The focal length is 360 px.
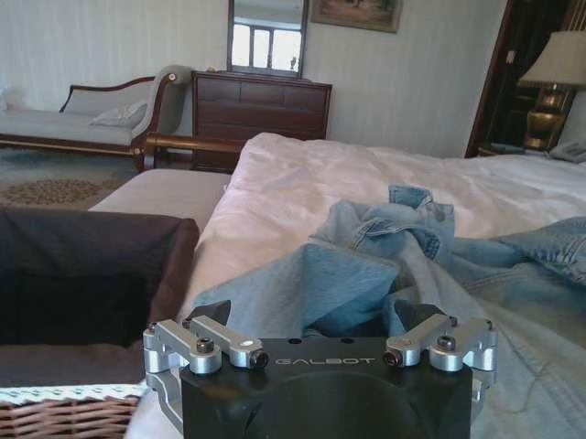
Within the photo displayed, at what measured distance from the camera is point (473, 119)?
3.632 metres

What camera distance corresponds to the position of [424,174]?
128.9cm

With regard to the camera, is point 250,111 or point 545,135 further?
point 250,111

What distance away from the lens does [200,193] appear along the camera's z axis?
1.350 m

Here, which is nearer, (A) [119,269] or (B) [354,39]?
(A) [119,269]

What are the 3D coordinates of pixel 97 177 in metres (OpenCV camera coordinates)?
(-1.535, -0.361, 2.807)

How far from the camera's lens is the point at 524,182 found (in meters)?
1.338

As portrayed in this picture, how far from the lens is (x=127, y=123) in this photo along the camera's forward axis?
2.834m

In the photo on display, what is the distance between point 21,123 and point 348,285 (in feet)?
11.041

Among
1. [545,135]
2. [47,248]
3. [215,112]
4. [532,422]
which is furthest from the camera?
[215,112]

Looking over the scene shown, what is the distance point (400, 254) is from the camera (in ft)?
1.429

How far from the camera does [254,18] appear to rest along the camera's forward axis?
10.437 ft

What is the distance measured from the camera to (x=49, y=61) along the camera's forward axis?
3226mm

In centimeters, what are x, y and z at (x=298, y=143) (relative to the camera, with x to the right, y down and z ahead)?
(2.1, -34.9, 155.7)

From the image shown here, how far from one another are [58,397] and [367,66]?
11.903 ft

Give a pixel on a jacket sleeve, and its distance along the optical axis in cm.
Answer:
(320, 288), 30.3 cm

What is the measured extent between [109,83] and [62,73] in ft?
1.342

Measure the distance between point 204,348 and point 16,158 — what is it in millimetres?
3817
